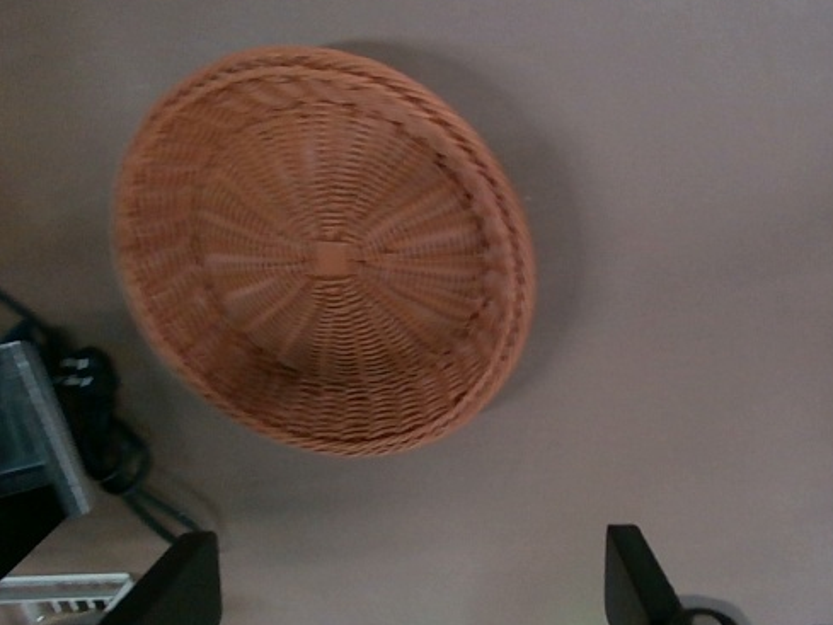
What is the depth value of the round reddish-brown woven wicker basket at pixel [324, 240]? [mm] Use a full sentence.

From the viewpoint of this photo, the round reddish-brown woven wicker basket at pixel [324, 240] is 476 millimetres away.

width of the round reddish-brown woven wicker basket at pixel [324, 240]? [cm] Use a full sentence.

The round reddish-brown woven wicker basket at pixel [324, 240] measures 28.7 centimetres across.

